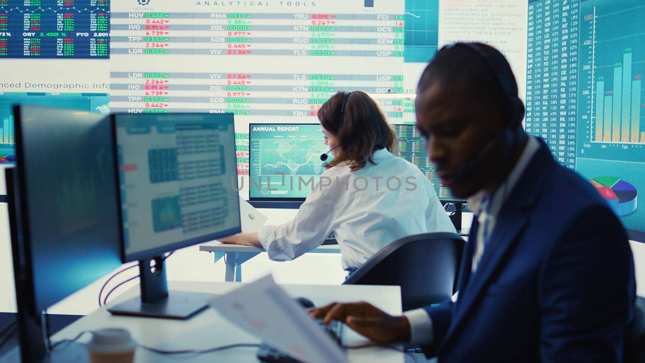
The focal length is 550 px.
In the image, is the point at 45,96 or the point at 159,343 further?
the point at 45,96

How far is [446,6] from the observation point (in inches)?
136

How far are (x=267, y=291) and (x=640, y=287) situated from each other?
302 cm

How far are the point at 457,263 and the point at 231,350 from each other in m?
0.94

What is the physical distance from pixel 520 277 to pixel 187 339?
0.65 m

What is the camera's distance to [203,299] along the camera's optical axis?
4.45 feet

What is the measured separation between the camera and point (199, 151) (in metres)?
1.33

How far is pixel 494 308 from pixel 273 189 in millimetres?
2113

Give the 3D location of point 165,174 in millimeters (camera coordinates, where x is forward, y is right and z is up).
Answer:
(1255, -356, 15)

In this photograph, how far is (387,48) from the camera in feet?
11.4

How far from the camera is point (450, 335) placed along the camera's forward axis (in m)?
0.98

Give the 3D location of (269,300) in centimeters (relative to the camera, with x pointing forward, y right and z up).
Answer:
(84, -8, -18)

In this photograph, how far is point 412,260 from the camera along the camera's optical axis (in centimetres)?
166

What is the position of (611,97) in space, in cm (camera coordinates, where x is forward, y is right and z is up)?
(305, 159, 46)

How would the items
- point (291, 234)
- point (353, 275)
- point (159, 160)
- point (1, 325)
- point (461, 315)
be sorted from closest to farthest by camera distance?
1. point (461, 315)
2. point (159, 160)
3. point (353, 275)
4. point (291, 234)
5. point (1, 325)

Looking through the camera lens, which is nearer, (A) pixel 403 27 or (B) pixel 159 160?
(B) pixel 159 160

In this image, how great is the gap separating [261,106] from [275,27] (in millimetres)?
505

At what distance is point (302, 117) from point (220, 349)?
8.62 feet

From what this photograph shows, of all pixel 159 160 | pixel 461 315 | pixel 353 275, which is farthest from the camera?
pixel 353 275

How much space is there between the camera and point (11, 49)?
3.64 meters

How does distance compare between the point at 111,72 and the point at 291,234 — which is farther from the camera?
the point at 111,72

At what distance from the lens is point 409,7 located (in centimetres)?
344

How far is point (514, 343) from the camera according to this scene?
2.95 ft
